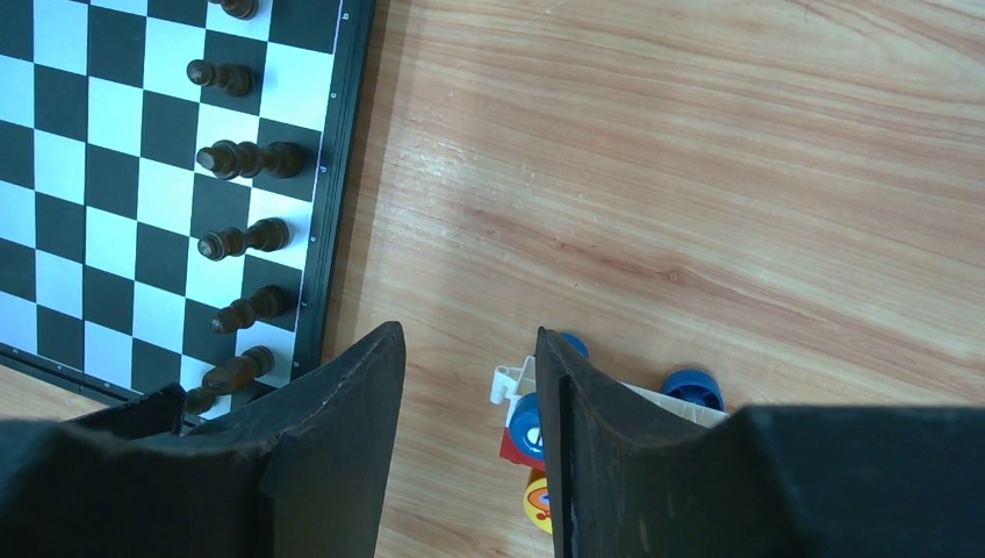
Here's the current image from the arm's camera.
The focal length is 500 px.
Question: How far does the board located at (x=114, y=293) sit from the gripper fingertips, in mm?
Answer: 257 millimeters

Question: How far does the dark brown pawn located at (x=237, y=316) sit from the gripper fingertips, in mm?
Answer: 141 millimeters

